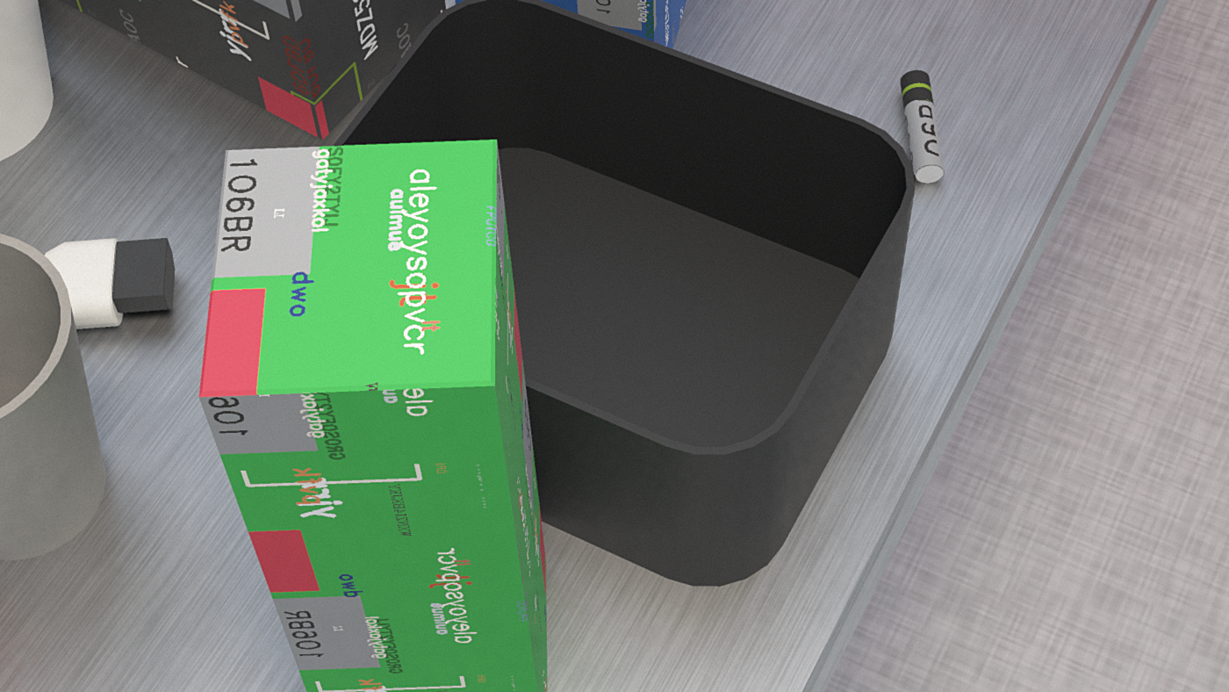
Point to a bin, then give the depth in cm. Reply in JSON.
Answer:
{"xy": [668, 272], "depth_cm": 66.6}

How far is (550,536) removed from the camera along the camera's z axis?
2.013 feet

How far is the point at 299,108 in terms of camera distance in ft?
2.29

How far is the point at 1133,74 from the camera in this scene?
1.87 metres

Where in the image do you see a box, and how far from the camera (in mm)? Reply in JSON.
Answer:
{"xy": [380, 414], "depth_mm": 414}

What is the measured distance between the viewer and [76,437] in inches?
23.00

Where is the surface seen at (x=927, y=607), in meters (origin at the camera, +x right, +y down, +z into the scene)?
(0.247, 0.206, 1.562)

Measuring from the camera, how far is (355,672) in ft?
1.69

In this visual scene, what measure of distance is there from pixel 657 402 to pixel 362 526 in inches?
7.84

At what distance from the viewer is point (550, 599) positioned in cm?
60.1

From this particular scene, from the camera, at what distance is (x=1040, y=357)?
5.556 ft

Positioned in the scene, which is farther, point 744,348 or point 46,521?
point 744,348

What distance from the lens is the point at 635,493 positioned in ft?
1.88

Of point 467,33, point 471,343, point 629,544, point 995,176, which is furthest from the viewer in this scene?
point 995,176

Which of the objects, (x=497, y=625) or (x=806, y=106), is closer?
(x=497, y=625)

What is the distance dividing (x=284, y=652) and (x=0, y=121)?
22.6 centimetres

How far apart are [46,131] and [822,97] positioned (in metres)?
0.28

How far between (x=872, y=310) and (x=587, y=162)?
0.14 meters

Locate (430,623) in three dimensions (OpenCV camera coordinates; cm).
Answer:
(-4.6, 6.9, 49.3)
